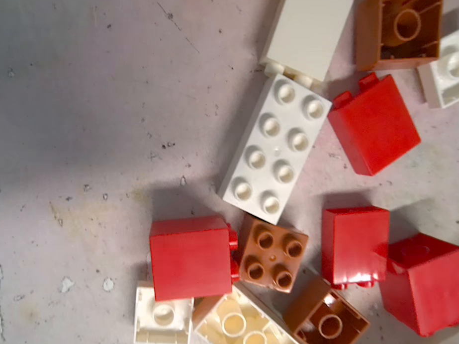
[request] An arrow drawn on the photo from the white studded lego at pixel <292, 111> to the red lego at pixel <371, 121> points which way horizontally, right or left?
[reply] right
[request] After a left-right flip of the picture, where would the white studded lego at pixel <292, 111> sit relative to the red lego at pixel <371, 121>: left or right?
[reply] right
